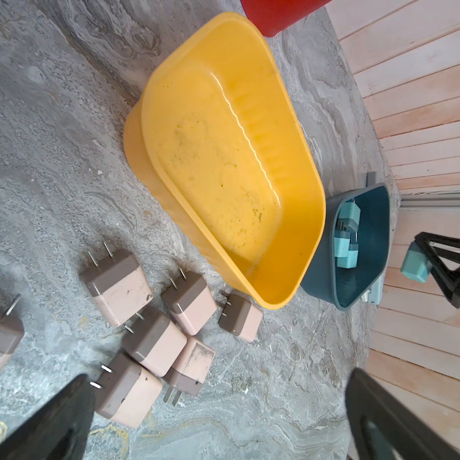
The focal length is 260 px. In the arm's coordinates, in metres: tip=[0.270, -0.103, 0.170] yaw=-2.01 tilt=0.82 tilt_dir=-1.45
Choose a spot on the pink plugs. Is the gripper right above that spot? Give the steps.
Pink plugs: at (154, 342)
Where the gripper would land: (101, 300)
Error right in the picture ≈ 0.041 m
Error up in the picture ≈ -0.043 m
Picture right, in the arm's axes = (cos(yaw), sin(yaw)) = (cos(-2.01), sin(-2.01)) = (-0.425, -0.905)
Picture up, in the arm's axes = (-sin(yaw), cos(yaw)) = (0.905, -0.425)
Move = error right × picture right + error up × picture up = 0.041 × (-0.425, -0.905) + (-0.043) × (0.905, -0.425) = (-0.056, -0.019) m
New position = tip + move = (0.270, -0.103) + (-0.056, -0.019) = (0.214, -0.122) m
Distance to move = √((-0.056)² + (-0.019)²) = 0.059 m
Lined up (within 0.02 m)? 0.059 ≥ 0.02, so no
